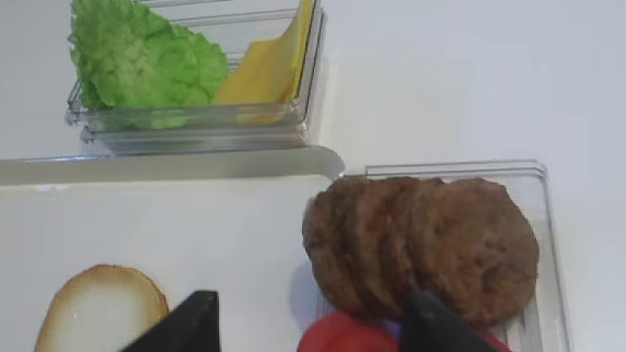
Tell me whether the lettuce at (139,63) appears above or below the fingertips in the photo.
In the photo, the lettuce at (139,63) is above the fingertips.
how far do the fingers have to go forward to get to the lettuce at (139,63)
Roughly 37.5 cm ahead of the tips.
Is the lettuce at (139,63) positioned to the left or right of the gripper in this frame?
Left, judging by the image.
